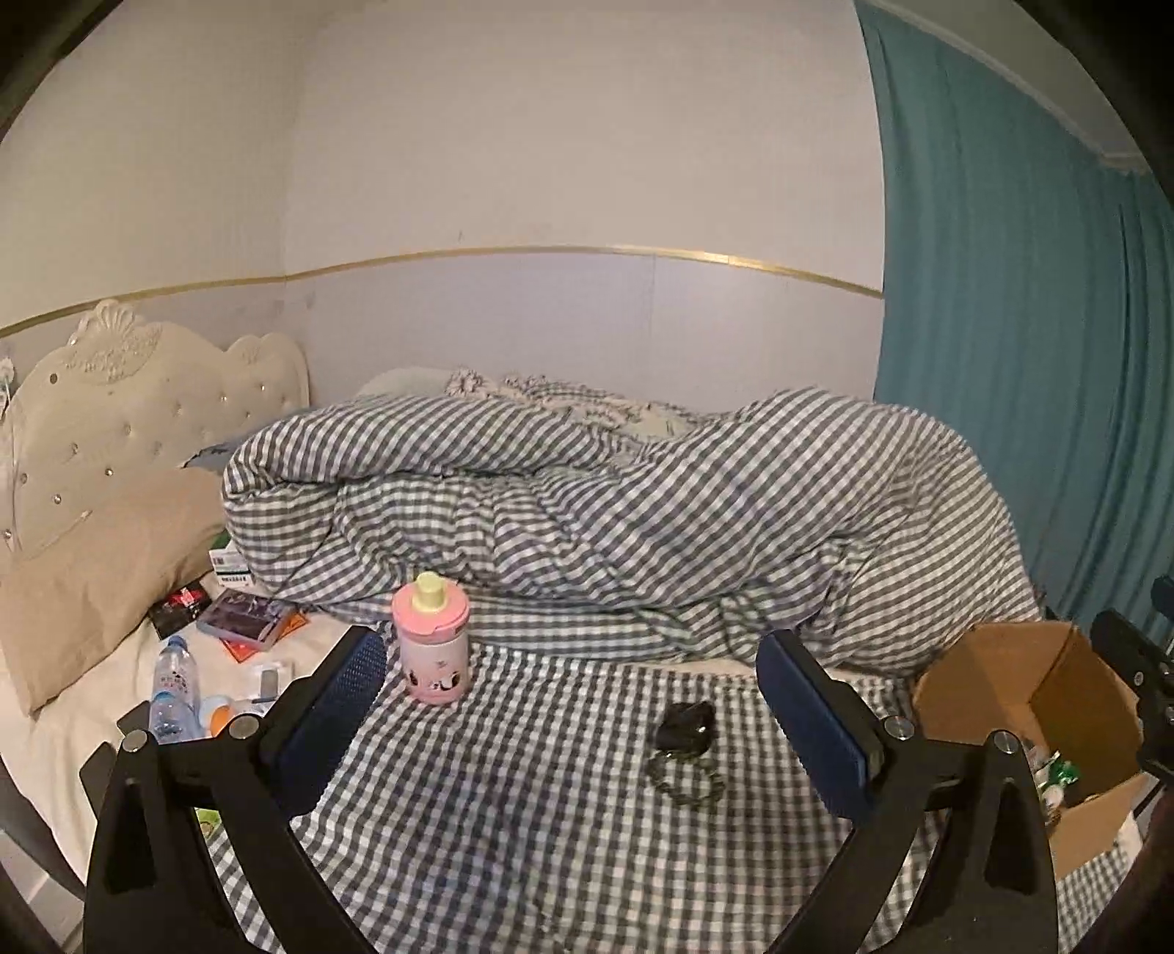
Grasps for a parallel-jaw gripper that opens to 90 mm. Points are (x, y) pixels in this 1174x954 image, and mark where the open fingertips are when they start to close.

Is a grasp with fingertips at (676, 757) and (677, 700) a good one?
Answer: Yes

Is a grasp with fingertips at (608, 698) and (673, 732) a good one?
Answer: No

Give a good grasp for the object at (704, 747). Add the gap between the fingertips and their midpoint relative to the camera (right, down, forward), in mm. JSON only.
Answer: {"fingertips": [[655, 720], [718, 737]], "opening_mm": 73, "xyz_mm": [125, 242, 432]}

